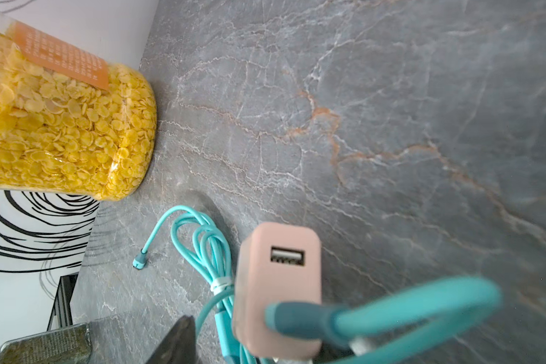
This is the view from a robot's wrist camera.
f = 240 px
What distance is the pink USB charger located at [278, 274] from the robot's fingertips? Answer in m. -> Approximately 0.028 m.
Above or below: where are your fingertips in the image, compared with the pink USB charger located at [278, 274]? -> Below.
